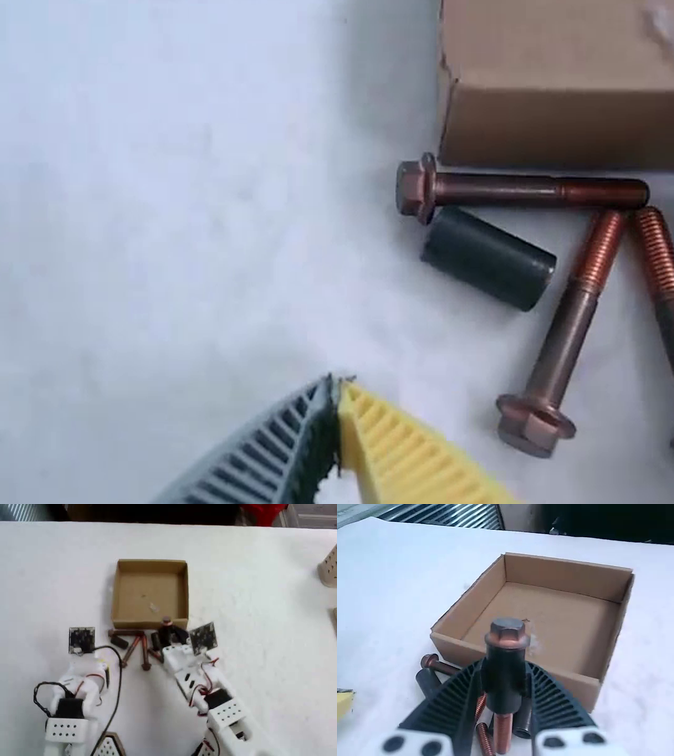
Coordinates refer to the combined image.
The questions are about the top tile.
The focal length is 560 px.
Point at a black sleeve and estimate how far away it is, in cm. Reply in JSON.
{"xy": [488, 259], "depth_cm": 15.3}
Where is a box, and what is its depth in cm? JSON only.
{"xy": [591, 108], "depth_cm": 14.8}
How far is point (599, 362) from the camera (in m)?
0.161
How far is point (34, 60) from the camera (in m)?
0.193
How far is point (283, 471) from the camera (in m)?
0.099
